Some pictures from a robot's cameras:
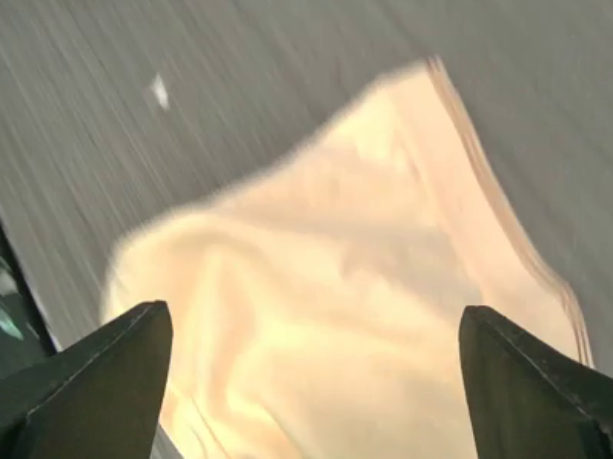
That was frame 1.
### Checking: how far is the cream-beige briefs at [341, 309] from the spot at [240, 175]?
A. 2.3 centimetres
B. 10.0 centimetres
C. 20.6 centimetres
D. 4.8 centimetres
B

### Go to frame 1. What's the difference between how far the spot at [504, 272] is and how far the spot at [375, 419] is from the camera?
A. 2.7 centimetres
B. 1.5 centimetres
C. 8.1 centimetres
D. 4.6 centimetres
D

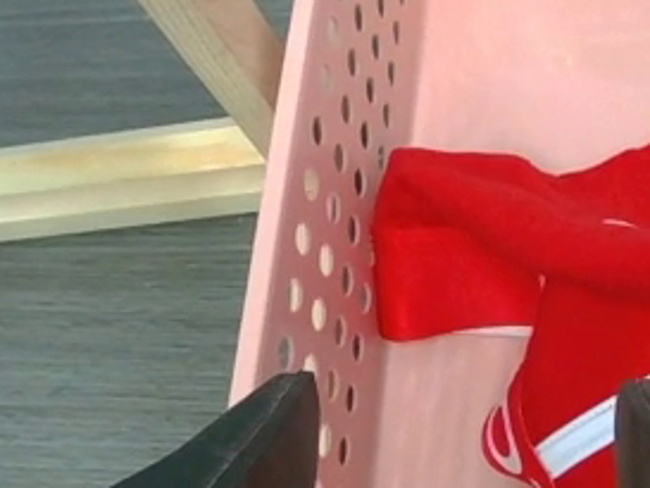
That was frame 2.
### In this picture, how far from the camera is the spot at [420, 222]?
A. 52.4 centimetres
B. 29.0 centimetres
B

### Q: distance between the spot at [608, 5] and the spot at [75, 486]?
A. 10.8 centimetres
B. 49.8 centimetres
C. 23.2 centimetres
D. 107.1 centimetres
C

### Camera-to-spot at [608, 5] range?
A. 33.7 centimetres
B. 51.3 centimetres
A

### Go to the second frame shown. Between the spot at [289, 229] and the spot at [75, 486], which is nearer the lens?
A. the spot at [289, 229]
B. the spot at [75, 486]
A

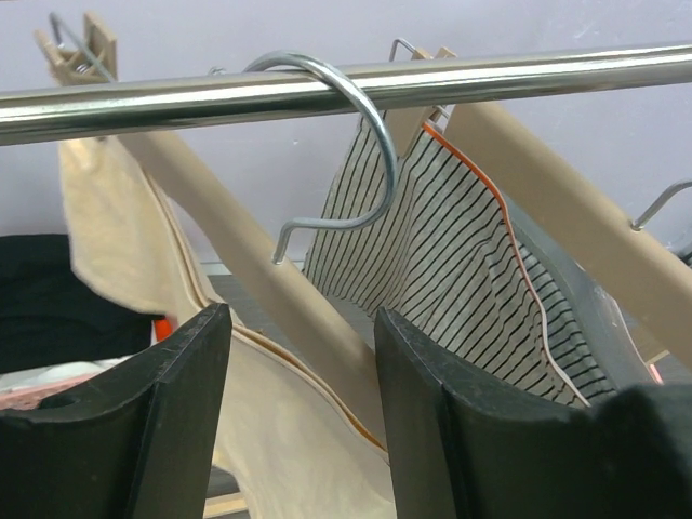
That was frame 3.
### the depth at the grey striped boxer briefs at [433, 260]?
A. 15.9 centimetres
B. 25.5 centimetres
B

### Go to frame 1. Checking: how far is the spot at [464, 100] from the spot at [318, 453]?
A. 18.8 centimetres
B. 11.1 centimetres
A

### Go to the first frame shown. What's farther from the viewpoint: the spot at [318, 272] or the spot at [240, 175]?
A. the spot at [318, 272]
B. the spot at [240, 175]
B

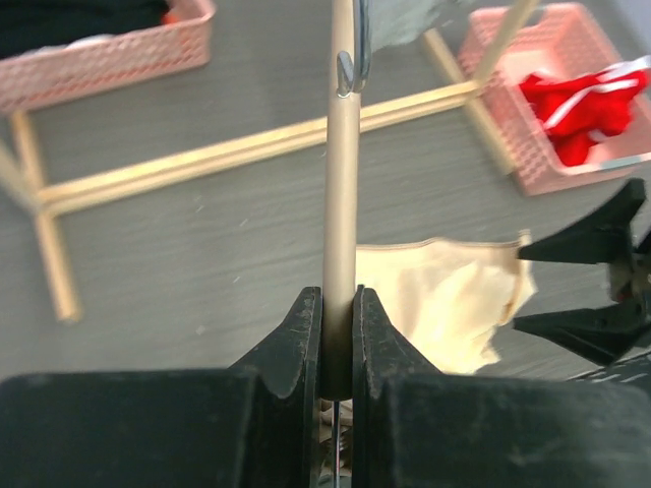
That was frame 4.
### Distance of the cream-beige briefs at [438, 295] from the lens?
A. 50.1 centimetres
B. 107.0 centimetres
A

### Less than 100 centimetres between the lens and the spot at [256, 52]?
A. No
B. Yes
B

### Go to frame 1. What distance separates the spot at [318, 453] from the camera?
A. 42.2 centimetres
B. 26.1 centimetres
B

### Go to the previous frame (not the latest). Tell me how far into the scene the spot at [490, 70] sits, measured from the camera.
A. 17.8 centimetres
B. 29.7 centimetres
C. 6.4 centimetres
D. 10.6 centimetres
D

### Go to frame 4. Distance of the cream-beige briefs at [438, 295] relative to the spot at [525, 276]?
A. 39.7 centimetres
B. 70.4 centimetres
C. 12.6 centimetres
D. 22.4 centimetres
C

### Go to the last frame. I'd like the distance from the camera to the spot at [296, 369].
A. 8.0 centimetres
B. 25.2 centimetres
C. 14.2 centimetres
A

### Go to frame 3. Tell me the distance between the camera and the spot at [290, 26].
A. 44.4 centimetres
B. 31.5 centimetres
A

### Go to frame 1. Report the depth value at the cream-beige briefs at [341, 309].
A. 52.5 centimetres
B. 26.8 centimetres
B

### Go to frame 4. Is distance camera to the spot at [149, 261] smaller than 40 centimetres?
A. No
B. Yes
A

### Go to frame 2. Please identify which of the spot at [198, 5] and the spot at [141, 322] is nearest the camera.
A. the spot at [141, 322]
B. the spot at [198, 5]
B

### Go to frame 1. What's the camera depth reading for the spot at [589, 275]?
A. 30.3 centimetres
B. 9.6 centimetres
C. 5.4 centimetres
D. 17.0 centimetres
A

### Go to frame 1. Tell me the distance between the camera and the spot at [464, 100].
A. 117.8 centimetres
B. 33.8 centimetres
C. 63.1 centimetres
B

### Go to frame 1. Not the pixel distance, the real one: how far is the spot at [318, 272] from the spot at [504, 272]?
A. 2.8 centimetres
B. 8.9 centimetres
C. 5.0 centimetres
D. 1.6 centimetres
B

